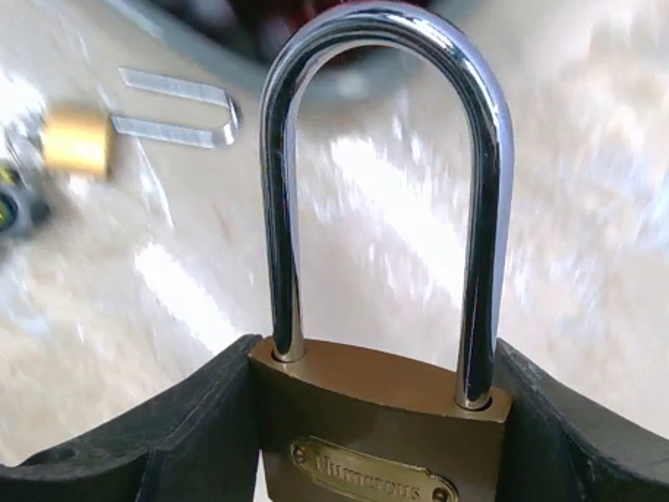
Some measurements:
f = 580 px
How far away does the point at (416, 340) sit from the point where this was shot (centimeters)?
=> 27.5 cm
how far away is the point at (416, 340) from the point at (246, 354)
[centimeters]
=> 16.1 cm
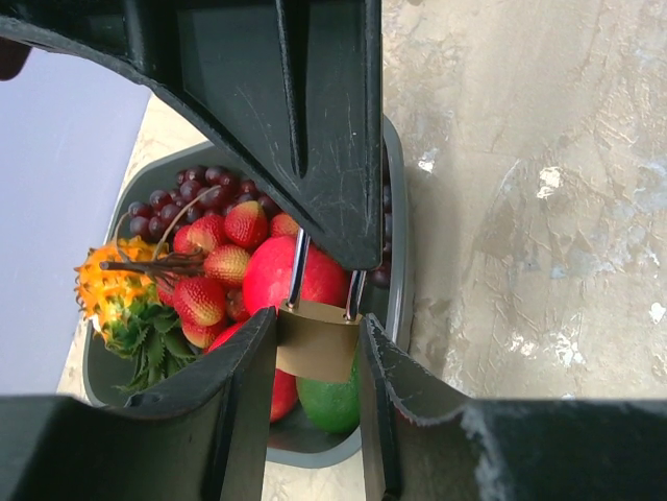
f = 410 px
How far away does the point at (231, 73) sit from the point where this was shot (centimeters)?
=> 10.8 cm
how far away is the point at (247, 406) from the point at (569, 43)
[centimeters]
=> 32.2 cm
